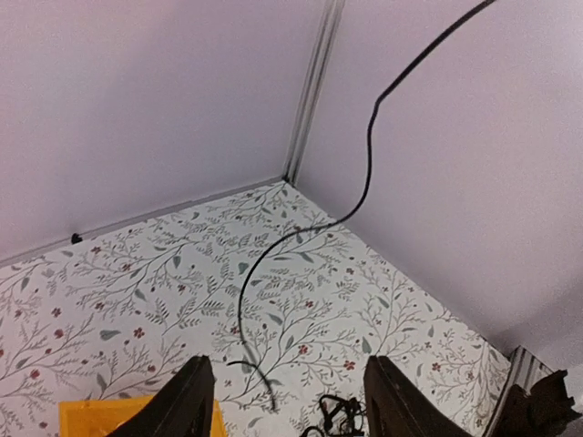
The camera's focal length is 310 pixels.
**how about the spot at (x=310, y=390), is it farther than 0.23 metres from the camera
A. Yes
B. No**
A

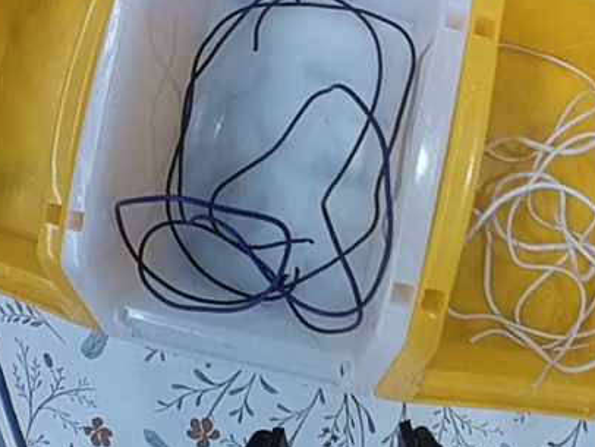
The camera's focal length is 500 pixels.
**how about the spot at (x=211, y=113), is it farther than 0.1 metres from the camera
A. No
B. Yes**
B

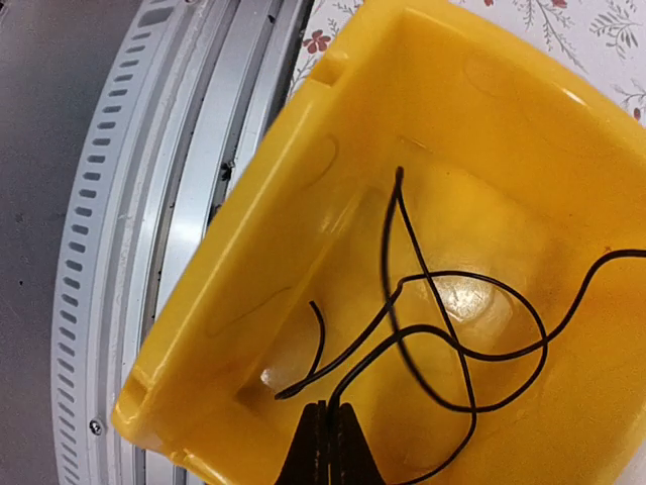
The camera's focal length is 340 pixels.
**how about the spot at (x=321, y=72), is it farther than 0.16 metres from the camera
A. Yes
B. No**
B

